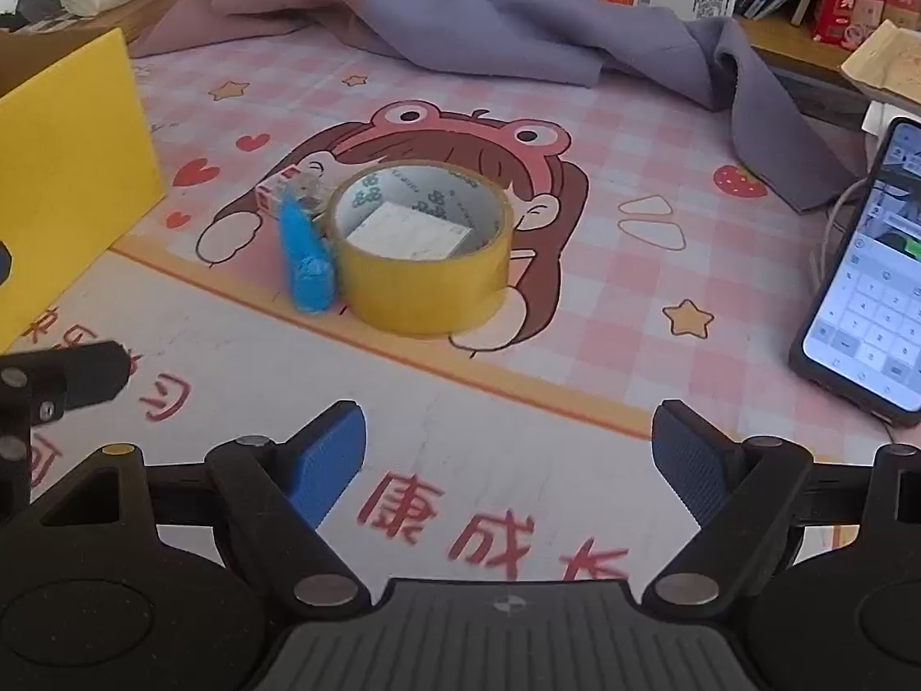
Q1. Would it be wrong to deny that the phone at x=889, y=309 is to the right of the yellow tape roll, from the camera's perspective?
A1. yes

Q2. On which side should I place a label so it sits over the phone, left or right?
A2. right

